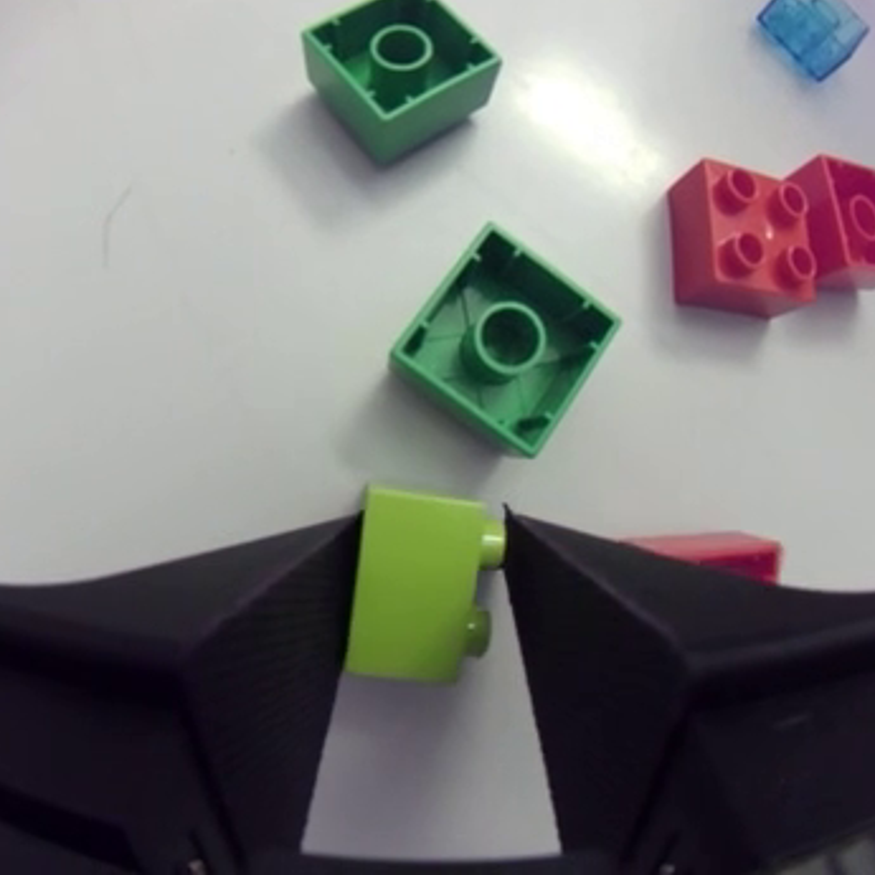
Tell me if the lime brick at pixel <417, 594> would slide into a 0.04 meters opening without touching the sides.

yes

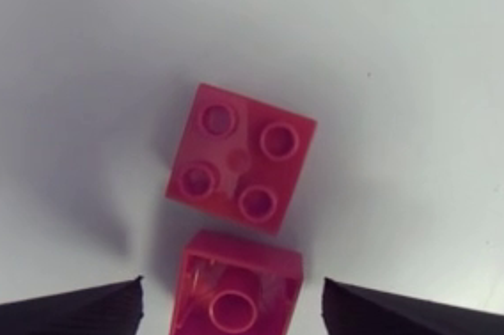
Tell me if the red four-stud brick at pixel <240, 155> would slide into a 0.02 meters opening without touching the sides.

no

